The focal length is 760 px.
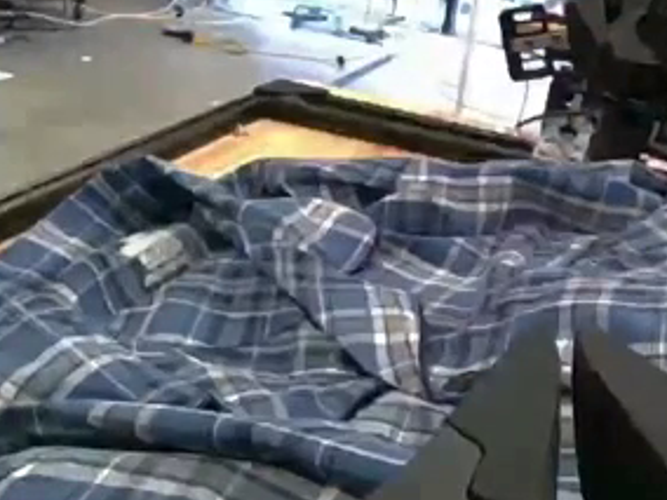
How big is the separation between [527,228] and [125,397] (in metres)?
0.251

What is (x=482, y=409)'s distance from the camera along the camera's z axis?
0.249 feet

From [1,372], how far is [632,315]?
276 millimetres

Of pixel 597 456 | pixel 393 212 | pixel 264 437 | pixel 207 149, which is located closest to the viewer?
pixel 597 456

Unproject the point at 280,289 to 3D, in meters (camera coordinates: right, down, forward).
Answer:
(-0.026, 0.021, 0.427)

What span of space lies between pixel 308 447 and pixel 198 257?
18.6 cm

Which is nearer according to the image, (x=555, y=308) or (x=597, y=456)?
(x=597, y=456)

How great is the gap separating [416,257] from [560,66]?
0.233m

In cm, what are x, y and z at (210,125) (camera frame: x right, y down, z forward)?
(-10.8, -11.4, 73.4)

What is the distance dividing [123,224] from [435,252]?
0.188 metres

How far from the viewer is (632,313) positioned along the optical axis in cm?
33.7

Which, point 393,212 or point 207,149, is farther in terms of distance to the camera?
point 207,149

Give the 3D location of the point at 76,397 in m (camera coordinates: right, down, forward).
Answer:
(-0.100, 0.060, 0.337)

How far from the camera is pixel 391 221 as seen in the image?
1.609 ft

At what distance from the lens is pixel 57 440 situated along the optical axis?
1.055 feet

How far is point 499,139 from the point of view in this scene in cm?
83.6

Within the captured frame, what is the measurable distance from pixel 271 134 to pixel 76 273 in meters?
0.392

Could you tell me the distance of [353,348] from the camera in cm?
37.9

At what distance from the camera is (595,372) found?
85 mm

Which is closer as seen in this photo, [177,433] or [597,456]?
[597,456]

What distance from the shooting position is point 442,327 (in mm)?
396

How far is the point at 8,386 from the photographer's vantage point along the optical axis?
34.6cm

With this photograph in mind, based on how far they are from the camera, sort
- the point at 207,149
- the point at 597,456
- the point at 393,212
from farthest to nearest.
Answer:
the point at 207,149 > the point at 393,212 > the point at 597,456
